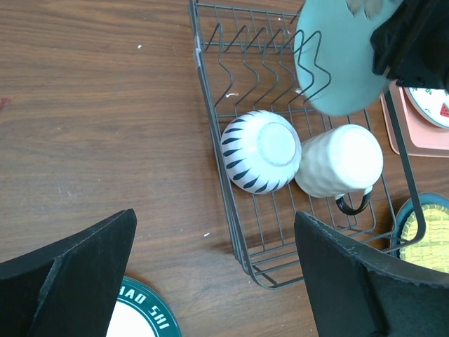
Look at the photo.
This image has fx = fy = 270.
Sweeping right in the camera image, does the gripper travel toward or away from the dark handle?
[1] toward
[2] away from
[1]
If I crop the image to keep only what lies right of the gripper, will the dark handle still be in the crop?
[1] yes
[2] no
[1]
